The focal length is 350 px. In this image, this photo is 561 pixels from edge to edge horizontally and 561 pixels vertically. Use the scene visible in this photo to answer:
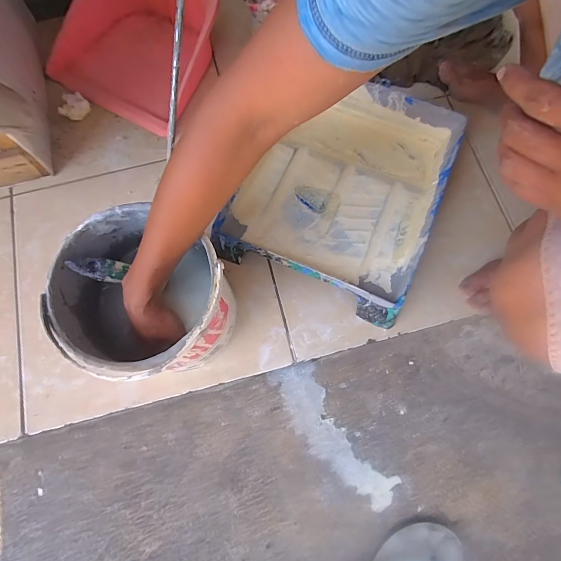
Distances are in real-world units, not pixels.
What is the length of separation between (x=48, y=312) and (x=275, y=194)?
13.78 inches

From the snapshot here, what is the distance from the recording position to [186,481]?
53.7 centimetres

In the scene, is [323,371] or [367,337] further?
[323,371]

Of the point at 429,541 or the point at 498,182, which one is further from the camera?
the point at 498,182

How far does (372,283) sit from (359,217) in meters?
0.112

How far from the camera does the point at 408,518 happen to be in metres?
0.515

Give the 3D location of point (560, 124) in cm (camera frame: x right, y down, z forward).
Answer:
(15.3, -8.5, 19.0)

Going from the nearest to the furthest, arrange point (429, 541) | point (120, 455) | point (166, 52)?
point (429, 541) → point (120, 455) → point (166, 52)

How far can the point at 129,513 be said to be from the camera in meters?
0.524

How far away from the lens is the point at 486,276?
0.535 metres

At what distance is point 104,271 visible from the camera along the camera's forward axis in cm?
40.2

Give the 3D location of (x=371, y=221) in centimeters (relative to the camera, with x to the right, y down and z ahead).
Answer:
(14.3, -9.1, 54.3)

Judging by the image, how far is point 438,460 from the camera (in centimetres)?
54.4

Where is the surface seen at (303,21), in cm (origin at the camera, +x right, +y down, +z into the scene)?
(1.4, -16.2, 21.7)

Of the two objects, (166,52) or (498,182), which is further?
(166,52)

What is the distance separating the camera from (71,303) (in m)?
0.397

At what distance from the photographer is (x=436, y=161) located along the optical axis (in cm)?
59.0

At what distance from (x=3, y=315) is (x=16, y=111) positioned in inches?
11.99

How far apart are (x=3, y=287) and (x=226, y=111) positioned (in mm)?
516

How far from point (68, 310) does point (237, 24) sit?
25.83 inches

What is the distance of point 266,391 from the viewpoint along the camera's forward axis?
573mm

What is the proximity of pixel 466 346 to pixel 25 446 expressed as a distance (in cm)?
72.7

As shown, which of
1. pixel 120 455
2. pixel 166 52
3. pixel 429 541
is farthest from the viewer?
pixel 166 52
